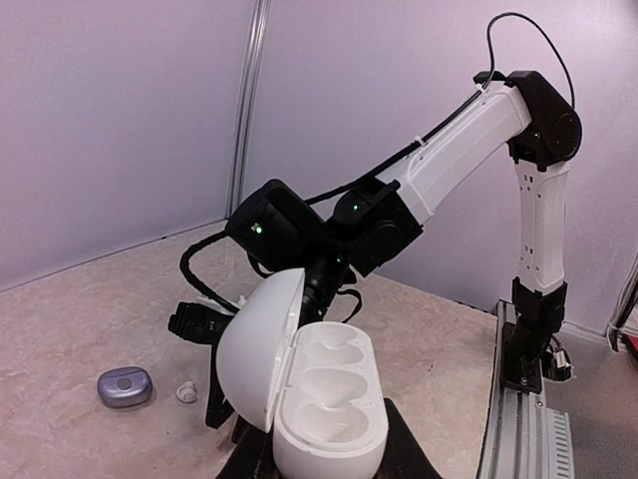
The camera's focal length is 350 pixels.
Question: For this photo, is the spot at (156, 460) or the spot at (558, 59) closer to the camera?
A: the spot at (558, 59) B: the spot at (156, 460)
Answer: B

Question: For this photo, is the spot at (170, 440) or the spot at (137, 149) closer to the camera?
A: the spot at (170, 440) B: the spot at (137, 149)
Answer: A

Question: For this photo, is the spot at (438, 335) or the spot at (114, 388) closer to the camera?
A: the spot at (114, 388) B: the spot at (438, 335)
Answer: A

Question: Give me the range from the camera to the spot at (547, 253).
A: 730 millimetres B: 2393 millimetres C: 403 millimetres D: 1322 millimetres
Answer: C

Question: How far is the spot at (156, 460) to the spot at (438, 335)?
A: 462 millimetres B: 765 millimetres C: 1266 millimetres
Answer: A

